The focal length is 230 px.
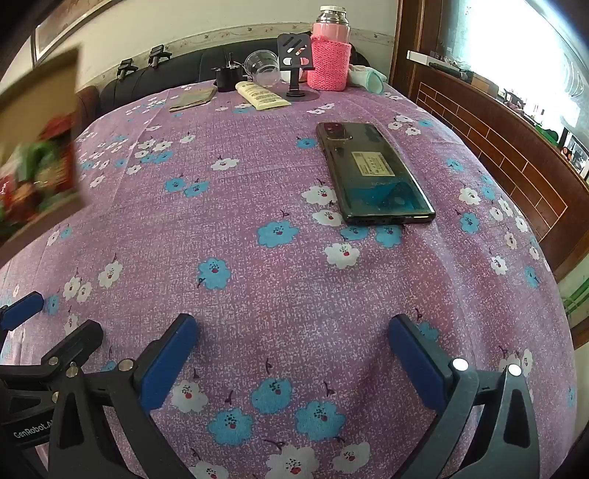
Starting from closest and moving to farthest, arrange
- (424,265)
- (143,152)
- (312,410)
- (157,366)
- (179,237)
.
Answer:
(157,366) → (312,410) → (424,265) → (179,237) → (143,152)

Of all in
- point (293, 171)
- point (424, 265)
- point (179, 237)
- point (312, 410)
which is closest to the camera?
point (312, 410)

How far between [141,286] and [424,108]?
131.9 cm

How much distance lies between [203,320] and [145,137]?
30.8 cm

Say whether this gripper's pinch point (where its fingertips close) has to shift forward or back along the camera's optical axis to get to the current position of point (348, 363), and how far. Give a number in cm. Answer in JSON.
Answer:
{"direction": "back", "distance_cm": 3.2}

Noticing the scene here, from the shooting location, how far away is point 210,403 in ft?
0.278

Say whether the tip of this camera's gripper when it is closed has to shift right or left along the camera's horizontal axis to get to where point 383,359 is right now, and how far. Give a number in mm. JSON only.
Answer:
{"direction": "right", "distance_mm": 43}

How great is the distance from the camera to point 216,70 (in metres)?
0.339

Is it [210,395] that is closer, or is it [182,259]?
[210,395]

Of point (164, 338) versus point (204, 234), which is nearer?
point (164, 338)

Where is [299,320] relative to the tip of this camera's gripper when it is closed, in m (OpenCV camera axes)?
(0.002, 0.000, -0.018)

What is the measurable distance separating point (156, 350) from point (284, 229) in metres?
0.105

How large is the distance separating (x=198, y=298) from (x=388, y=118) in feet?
1.016

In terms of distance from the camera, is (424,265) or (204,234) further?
(204,234)

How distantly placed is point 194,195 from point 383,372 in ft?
0.596

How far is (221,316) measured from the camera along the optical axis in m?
0.113

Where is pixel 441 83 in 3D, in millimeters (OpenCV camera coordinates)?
(683, -768, 657)

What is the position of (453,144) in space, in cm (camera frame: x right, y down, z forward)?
(20.4, -13.4, 21.3)

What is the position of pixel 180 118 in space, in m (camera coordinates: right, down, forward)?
(-0.185, -0.214, 0.289)

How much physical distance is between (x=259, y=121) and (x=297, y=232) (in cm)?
19.1

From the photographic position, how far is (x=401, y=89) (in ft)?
3.430

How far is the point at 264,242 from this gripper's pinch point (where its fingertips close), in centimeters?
4.7

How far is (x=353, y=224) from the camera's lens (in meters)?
0.149

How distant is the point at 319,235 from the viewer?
5.68 inches

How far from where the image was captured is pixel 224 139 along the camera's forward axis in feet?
0.751

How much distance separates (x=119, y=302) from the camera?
0.375ft

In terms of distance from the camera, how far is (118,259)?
0.135 metres
